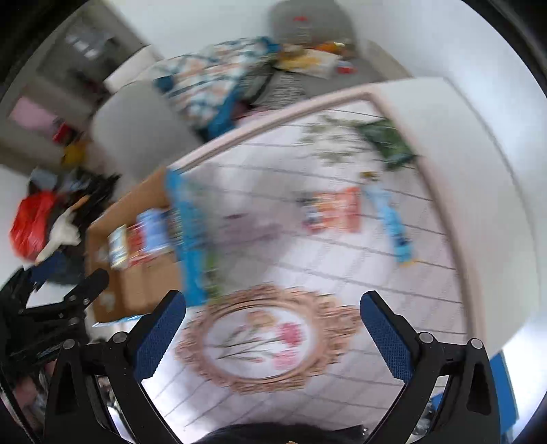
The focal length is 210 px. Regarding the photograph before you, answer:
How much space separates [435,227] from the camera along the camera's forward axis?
0.900 ft

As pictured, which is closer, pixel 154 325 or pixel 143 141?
pixel 154 325

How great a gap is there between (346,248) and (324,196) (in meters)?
0.09

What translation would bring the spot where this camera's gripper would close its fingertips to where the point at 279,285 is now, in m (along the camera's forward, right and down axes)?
(0.202, 0.012, 0.049)

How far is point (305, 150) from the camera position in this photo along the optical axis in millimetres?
366

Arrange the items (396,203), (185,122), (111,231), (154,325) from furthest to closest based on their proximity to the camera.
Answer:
(185,122)
(111,231)
(396,203)
(154,325)

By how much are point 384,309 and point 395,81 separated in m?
0.53

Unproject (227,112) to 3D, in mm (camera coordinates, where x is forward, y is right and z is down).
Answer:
(757, -182, -492)

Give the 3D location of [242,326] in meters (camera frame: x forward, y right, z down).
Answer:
(0.334, -0.050, 0.162)

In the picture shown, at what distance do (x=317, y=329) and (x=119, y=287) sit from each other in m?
0.47

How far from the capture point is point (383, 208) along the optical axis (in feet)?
1.00

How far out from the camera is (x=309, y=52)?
66.3 cm

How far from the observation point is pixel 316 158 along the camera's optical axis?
14.06 inches

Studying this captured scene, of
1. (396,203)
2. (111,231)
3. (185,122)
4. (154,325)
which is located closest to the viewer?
(154,325)

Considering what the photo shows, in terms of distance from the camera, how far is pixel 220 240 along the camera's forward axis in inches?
14.86

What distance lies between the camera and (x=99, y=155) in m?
1.93

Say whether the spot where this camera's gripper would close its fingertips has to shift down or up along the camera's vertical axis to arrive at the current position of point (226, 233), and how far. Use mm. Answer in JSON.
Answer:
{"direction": "up", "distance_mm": 34}

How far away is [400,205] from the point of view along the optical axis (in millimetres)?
300

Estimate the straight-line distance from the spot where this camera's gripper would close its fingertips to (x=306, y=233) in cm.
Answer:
21.7

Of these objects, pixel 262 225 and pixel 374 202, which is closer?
pixel 374 202

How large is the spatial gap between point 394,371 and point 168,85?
109.1cm

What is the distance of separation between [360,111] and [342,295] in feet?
1.16

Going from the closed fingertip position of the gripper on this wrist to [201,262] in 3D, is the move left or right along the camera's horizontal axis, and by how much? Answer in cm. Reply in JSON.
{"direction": "left", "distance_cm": 11.4}

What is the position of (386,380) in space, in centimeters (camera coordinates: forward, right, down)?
(24.5, 19.1, 24.7)

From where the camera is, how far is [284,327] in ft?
1.03

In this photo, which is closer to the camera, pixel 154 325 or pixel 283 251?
pixel 154 325

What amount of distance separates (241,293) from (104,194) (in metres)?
1.84
